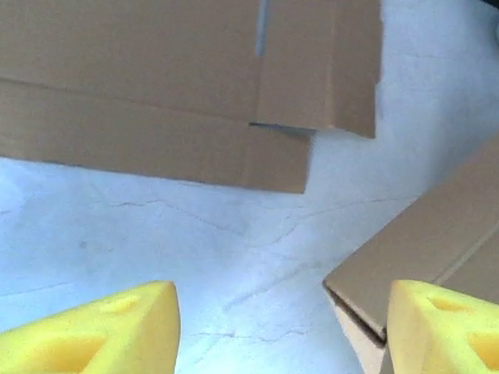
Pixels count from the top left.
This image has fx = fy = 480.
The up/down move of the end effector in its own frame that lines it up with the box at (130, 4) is 4 mm up.
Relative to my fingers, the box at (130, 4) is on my left.
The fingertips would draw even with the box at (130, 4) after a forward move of 270 mm.
